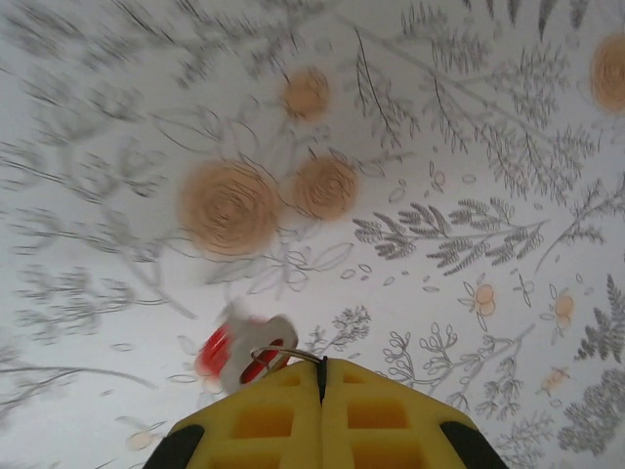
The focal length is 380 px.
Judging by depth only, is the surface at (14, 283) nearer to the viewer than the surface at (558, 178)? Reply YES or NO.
YES.
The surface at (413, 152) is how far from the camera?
Roughly 17.4 cm from the viewpoint.
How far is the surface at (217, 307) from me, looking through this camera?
15.8 cm.
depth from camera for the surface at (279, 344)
Depth: 16.8 cm.
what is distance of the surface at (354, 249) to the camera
About 17.2 cm.
